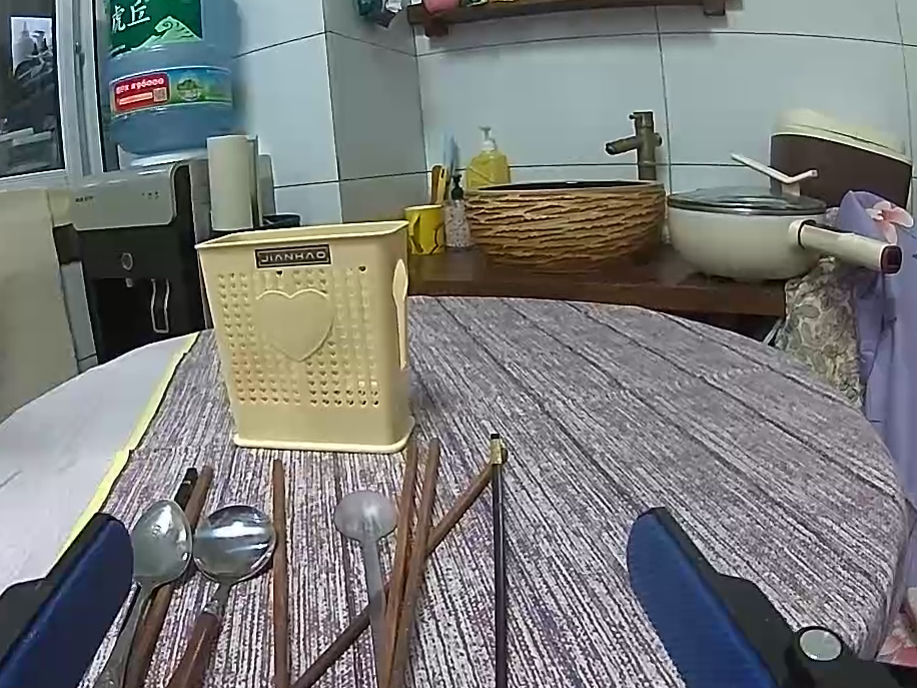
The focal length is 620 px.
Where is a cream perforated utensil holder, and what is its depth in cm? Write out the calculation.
Pixel: (312, 345)
Endpoints: (216, 344), (407, 337)
Apparent span = √((407 − 216)² + (344 − 337)²) = 191 px
True span ≈ 13.6 cm
Depth = focal length × true span / apparent span = 620 × 13.6 / 191 = 44.1 cm
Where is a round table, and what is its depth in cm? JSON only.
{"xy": [676, 415], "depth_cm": 43.0}
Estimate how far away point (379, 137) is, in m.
1.268
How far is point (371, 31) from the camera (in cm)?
120.5
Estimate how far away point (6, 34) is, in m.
1.025
